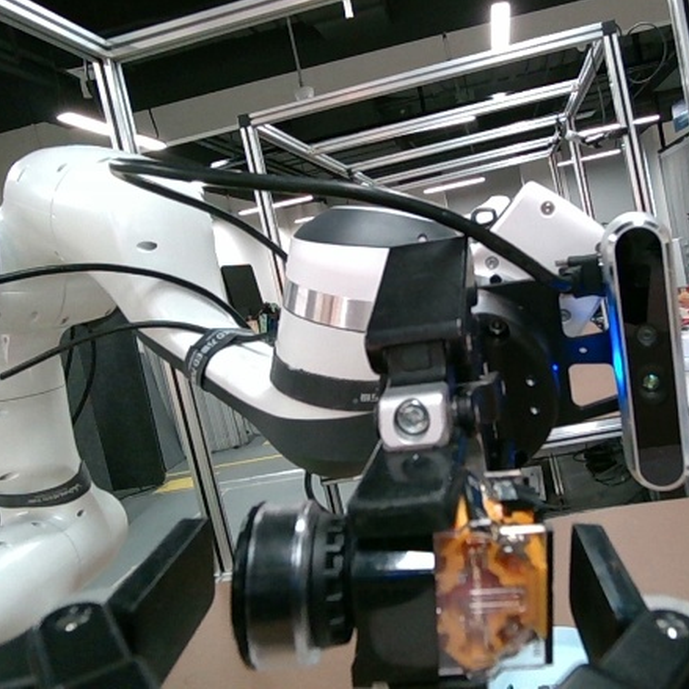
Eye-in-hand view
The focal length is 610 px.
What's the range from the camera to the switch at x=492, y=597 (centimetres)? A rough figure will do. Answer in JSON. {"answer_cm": 15}
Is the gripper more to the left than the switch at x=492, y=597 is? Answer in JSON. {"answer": true}
